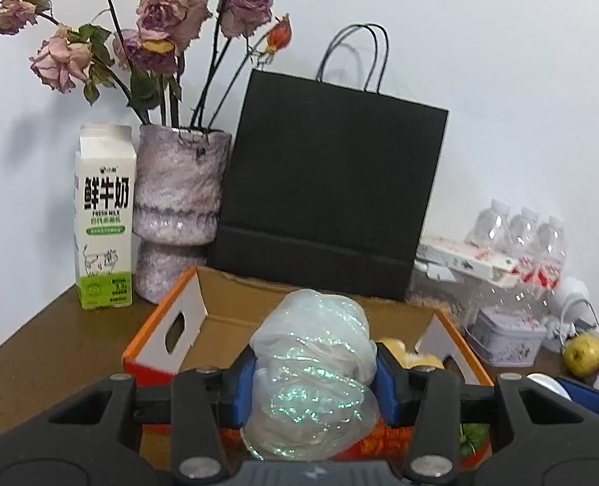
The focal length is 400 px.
Query: Tell me the depth offset from the point at 339,306 to the point at 499,231.
(A) 0.42 m
(B) 0.20 m
(C) 0.29 m
Result: (A) 0.42 m
Query: Check whether the distance from the camera to the point at 425,211 is below 0.4 m.
(A) Yes
(B) No
Result: (B) No
Query: I'd like the distance from the camera to the point at 25,10.
(A) 0.56 m
(B) 0.35 m
(C) 0.21 m
(D) 0.91 m
Result: (B) 0.35 m
Query: The point at 304,152 is how far from the camera?
(A) 0.47 m
(B) 0.93 m
Result: (A) 0.47 m
Query: What's the distance from my viewpoint to the point at 423,384?
(A) 1.04 m
(B) 0.10 m
(C) 0.48 m
(D) 0.22 m
Result: (B) 0.10 m
Query: Check whether the distance from the camera to the point at 429,113 is below 0.8 m.
(A) No
(B) Yes
Result: (B) Yes
